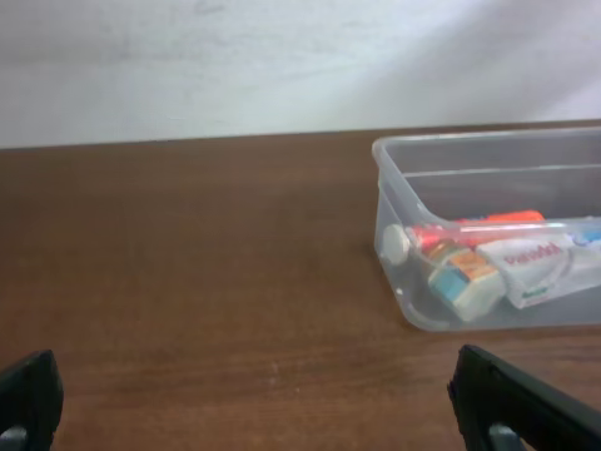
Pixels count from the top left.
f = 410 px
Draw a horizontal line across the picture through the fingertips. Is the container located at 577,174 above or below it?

In the picture, the container located at 577,174 is above the fingertips.

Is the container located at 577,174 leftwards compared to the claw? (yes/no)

No.

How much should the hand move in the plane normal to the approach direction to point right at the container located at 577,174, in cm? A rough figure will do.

The gripper should go 28 cm right and 4 cm down.

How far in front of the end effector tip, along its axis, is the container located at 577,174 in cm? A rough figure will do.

The container located at 577,174 is 26 cm ahead.

